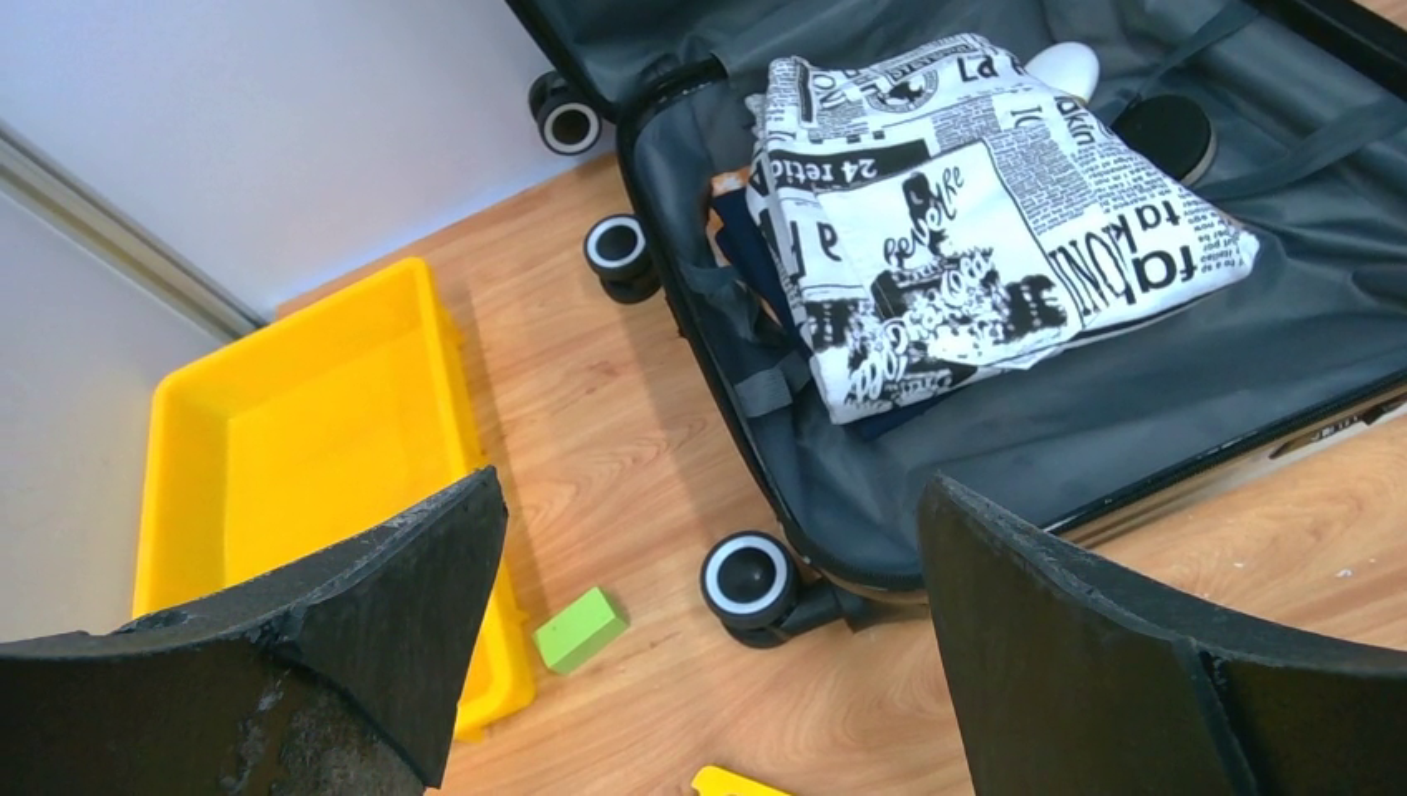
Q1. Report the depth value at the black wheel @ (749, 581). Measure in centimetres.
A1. 38.9 centimetres.

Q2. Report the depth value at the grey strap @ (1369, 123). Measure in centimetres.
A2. 38.3 centimetres.

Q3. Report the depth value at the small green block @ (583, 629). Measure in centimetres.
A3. 42.3 centimetres.

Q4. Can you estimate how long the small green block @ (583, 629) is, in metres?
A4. 0.051 metres.

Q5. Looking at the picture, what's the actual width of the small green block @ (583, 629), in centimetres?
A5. 3.2 centimetres.

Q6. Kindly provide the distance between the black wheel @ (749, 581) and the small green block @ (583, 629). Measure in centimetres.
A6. 10.9 centimetres.

